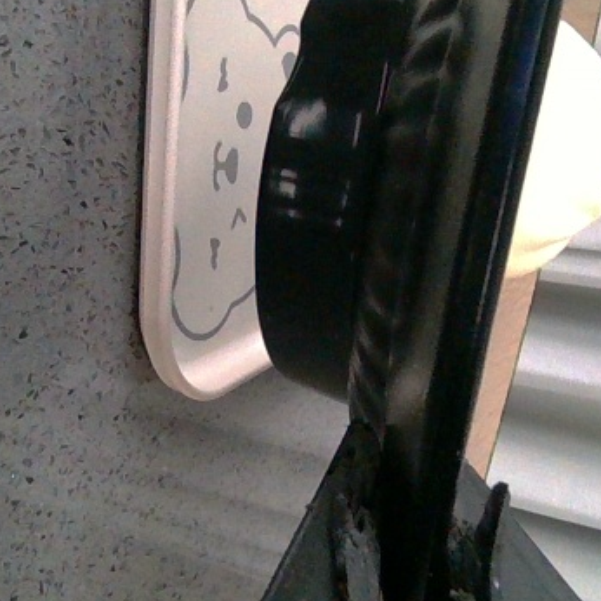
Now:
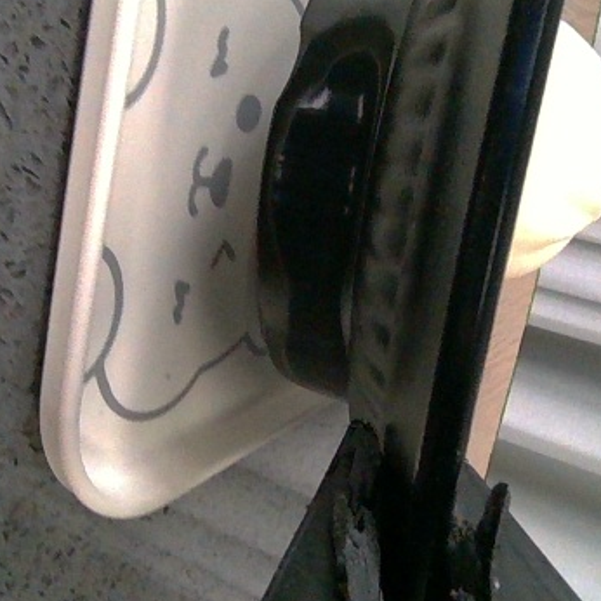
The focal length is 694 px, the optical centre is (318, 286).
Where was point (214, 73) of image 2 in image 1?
[220, 89]
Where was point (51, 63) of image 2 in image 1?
[127, 95]
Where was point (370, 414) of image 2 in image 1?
on the gripper
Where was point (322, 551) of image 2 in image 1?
on the gripper
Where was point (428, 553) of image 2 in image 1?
on the gripper
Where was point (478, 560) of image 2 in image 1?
on the gripper
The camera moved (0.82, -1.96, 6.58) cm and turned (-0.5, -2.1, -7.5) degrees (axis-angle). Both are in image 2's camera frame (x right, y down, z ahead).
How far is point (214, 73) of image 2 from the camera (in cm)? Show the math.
Match in image 1: (220, 89)
Lens distortion: small
With the camera's turn undone = (220, 89) rotated by (0.5, 2.1, 7.5) degrees = (272, 74)
Shift in x = 272 - 214 = 58 px
Pixels from centre = 272 - 318 = -46 px
Depth = (focal length * move right - pixels from centre * move ahead) / shift = (694 * 0.82 - (-46) * 6.58) / 58 = (569.08 - (-302.68)) / 58 = 871.76 / 58 = 15.0 cm
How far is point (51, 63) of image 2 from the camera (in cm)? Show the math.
Match in image 1: (127, 95)
Lens distortion: small
With the camera's turn undone = (127, 95) rotated by (0.5, 2.1, 7.5) degrees = (180, 69)
Shift in x = 180 - 51 = 129 px
Pixels from centre = 180 - 318 = -138 px
Depth = (focal length * move right - pixels from centre * move ahead) / shift = (694 * 0.82 - (-138) * 6.58) / 129 = (569.08 - (-908.04)) / 129 = 1477.12 / 129 = 11.5 cm
